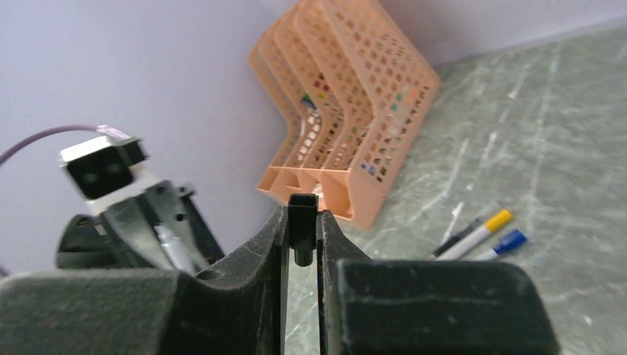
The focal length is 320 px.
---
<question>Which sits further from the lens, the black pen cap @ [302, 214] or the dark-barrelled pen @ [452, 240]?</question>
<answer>dark-barrelled pen</answer>
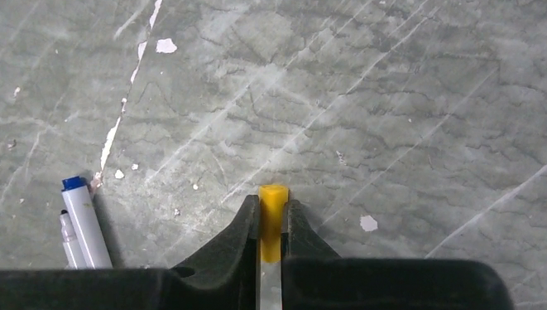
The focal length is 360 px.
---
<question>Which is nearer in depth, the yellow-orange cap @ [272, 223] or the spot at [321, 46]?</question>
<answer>yellow-orange cap @ [272, 223]</answer>
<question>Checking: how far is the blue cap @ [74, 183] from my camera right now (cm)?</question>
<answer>16.1</answer>
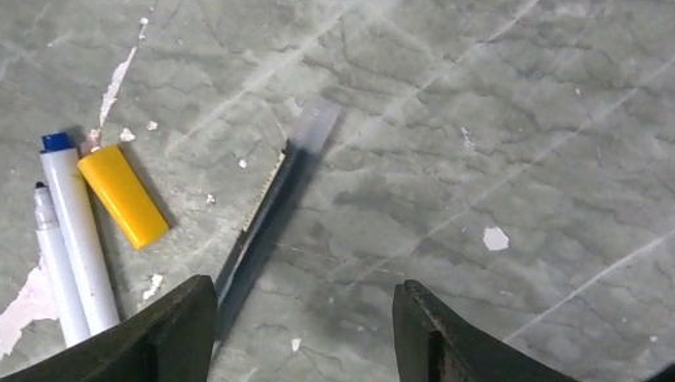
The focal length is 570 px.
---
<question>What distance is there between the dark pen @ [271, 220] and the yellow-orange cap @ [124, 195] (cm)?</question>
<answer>4.3</answer>
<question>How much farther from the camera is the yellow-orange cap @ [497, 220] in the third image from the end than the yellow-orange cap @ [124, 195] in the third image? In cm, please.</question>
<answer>20.6</answer>
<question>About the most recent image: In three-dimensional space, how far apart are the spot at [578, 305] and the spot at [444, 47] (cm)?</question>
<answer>8.4</answer>
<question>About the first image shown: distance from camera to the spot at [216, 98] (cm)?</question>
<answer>76.6</answer>
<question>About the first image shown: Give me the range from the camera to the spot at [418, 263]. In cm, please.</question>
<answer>3.5</answer>
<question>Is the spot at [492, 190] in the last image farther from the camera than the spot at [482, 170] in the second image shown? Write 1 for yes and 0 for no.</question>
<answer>1</answer>
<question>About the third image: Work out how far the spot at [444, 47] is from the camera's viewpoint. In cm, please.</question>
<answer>15.4</answer>
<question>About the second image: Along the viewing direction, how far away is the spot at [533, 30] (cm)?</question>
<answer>12.9</answer>
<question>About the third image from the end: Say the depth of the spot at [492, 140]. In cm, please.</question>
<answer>44.6</answer>
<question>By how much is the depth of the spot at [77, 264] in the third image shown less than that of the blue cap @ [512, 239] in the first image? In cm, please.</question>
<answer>17.6</answer>
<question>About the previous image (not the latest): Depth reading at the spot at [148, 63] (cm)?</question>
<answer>15.5</answer>
